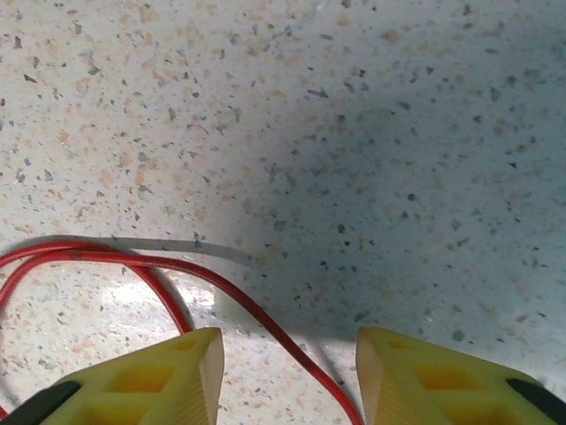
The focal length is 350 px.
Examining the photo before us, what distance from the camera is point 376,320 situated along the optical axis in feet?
0.340

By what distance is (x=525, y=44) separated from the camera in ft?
0.274

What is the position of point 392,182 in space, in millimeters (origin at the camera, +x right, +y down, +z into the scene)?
(29, -9, 95)

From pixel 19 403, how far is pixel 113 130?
110 millimetres

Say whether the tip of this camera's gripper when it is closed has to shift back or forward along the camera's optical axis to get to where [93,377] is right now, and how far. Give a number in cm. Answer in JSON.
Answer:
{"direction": "back", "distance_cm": 2.8}

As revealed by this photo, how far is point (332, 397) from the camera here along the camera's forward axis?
0.364 feet

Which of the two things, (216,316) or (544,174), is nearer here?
(544,174)

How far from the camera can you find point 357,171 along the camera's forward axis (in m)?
0.095

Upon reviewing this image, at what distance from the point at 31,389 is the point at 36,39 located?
4.72 inches

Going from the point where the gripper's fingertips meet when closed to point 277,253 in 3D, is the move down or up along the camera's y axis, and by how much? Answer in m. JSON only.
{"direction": "up", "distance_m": 0.023}

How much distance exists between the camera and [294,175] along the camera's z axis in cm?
9.8

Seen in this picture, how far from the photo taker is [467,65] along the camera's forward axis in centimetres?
8.6

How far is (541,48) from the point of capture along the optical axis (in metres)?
0.083

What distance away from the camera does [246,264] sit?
0.345 ft

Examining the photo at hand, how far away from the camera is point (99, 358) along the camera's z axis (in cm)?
12.0

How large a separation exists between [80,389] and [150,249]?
0.051 meters

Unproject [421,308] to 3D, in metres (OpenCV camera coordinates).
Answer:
(0.040, 0.027, 0.101)

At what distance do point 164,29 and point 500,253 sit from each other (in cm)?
11.1

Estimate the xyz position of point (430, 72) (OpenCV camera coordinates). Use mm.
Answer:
(37, -37, 88)

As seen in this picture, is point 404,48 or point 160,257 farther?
point 160,257

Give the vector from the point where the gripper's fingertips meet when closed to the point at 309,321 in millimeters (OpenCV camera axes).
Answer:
(7, -2, 14)

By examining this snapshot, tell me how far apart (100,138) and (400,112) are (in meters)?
0.086

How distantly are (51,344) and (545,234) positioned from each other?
16.0 cm

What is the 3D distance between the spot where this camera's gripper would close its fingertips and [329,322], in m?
0.018
